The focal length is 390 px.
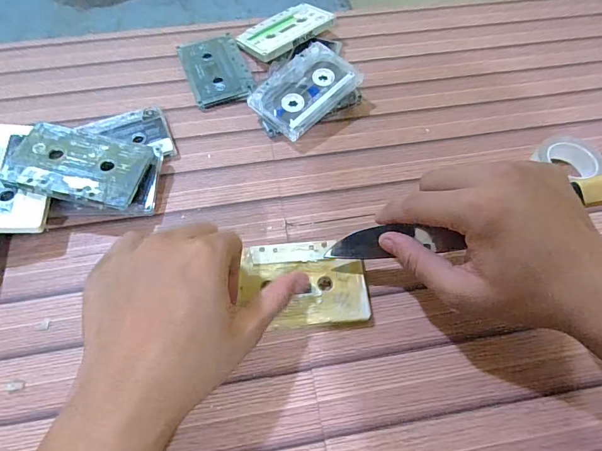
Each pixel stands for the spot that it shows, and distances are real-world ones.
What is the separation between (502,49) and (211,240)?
0.422 m

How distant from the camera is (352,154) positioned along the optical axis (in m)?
0.371

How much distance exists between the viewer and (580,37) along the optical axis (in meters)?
0.468

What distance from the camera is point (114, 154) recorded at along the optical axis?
0.328m

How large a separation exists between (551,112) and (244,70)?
12.58 inches

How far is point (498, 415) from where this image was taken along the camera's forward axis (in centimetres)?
25.2

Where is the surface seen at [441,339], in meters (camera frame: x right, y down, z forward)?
(0.099, 0.080, 0.277)

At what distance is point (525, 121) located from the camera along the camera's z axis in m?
0.393

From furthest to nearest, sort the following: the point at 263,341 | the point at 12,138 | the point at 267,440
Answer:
1. the point at 12,138
2. the point at 263,341
3. the point at 267,440

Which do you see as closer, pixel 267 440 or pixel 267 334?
pixel 267 440

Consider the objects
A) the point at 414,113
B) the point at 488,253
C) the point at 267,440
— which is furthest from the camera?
the point at 414,113

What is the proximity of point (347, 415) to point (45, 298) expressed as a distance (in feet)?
0.771

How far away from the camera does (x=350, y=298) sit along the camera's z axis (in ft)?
0.931

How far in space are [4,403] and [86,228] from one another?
5.34 inches

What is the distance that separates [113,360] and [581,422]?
0.281 metres

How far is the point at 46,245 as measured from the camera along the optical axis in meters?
0.317

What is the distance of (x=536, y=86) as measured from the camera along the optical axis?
0.419 m

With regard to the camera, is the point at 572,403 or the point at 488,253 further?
the point at 572,403

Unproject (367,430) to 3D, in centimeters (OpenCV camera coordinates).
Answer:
(4.2, 12.9, 24.7)

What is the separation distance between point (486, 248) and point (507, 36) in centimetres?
36.9

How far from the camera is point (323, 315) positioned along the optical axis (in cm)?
27.8

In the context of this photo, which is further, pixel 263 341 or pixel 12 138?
pixel 12 138

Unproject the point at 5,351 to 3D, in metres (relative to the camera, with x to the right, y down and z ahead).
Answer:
(-0.205, 0.088, 0.274)
